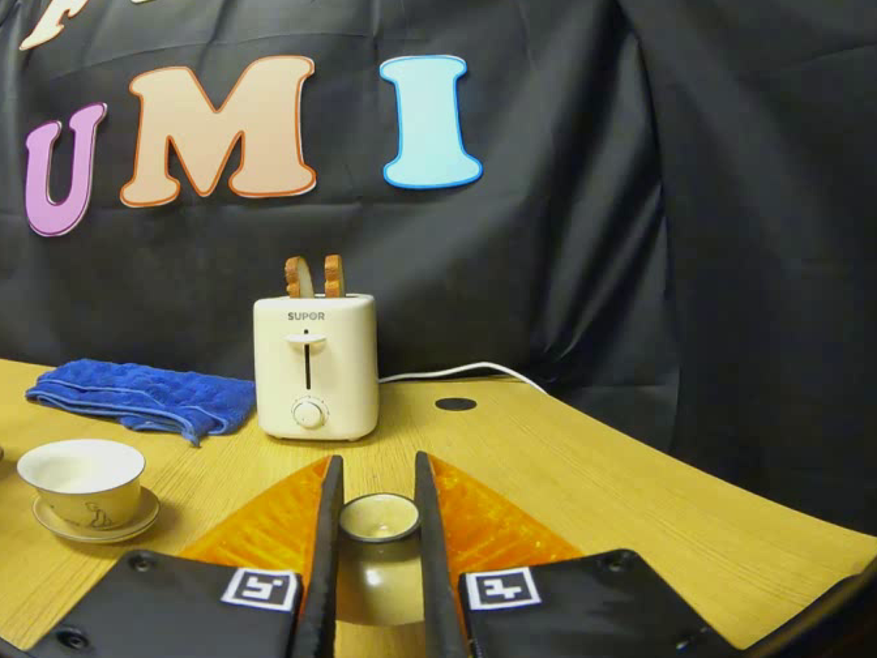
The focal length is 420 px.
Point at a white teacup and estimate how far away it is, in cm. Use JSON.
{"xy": [80, 466], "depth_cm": 21.5}
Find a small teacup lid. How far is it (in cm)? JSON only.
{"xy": [381, 521], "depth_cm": 10.7}
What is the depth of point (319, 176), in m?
0.752
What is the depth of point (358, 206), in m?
0.756
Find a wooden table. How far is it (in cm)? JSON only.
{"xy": [593, 505], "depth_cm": 25.2}
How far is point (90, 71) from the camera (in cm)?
72.2
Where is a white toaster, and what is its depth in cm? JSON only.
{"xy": [315, 368], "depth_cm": 42.7}
